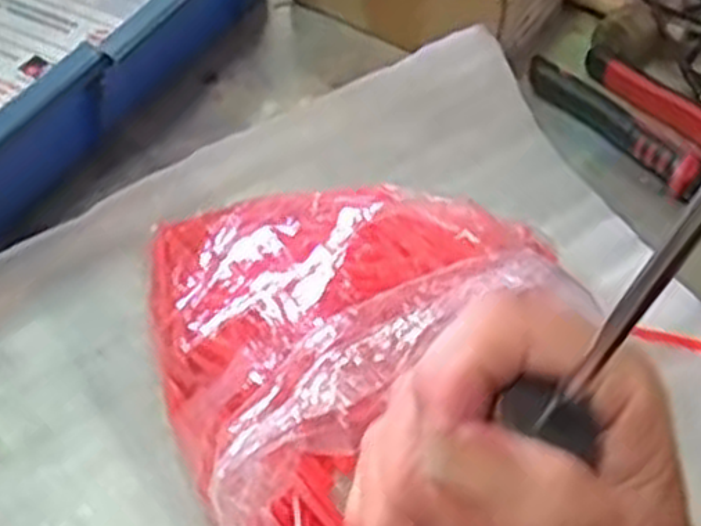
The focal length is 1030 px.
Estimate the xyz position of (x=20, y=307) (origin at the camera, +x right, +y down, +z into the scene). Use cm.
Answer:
(-15.7, 2.1, 49.6)

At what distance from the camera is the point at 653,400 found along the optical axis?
237mm

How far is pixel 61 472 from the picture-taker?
1.477 ft

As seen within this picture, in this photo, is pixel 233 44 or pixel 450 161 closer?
pixel 450 161

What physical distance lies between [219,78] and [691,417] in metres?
0.34

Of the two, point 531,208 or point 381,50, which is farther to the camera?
point 381,50

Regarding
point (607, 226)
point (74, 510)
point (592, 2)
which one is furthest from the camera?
point (592, 2)

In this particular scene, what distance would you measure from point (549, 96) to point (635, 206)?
8.9 cm

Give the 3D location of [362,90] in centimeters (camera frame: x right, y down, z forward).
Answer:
(0.7, -10.1, 59.9)

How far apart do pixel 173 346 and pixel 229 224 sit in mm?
64

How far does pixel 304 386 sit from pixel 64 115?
24.4 centimetres

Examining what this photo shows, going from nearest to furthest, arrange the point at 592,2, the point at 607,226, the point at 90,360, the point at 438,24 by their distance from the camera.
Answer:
the point at 90,360 → the point at 607,226 → the point at 438,24 → the point at 592,2

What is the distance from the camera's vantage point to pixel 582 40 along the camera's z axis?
69.2cm

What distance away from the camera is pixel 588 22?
70.8cm

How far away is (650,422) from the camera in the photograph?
235 mm

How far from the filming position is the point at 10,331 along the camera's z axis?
0.49 meters

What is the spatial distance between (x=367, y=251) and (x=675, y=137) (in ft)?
0.87

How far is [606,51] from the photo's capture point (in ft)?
2.14

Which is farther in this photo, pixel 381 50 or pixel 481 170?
pixel 381 50

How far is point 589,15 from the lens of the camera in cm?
71.1

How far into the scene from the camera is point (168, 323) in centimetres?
46.0

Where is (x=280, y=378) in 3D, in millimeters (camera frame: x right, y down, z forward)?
(-25, 41, 373)

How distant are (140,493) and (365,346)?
14.5cm
